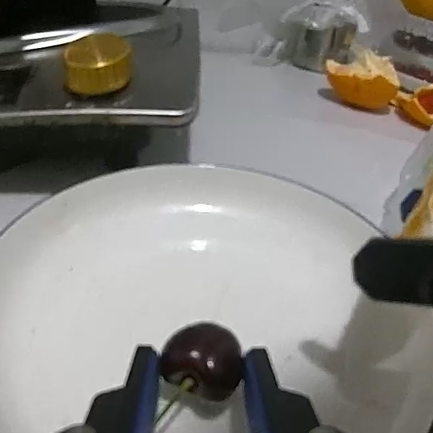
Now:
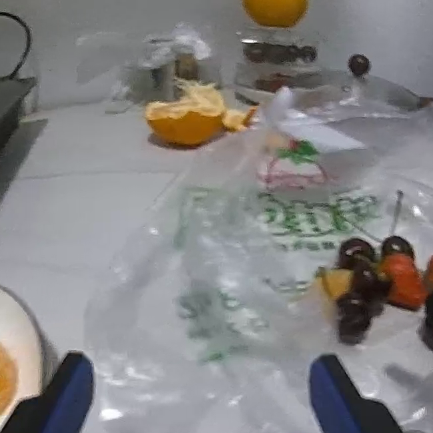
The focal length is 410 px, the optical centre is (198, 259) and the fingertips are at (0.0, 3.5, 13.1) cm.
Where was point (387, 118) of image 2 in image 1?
out of view
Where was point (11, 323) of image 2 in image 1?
[335, 228]
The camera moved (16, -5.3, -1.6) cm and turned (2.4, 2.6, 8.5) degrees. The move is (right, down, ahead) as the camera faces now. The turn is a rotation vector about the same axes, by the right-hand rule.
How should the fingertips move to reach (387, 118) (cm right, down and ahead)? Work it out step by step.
In image 1: out of view, so can't triangulate
Estimated depth ≈ 27.7 cm
Right of the camera ≈ 14.5 cm
Down from the camera ≈ -10.8 cm
Offset = (right, down, depth) − fingertips = (14.5, -10.8, 27.7) − (0.0, 3.5, 13.1) = (14.5, -14.3, 14.6) cm
Between the fingers? no
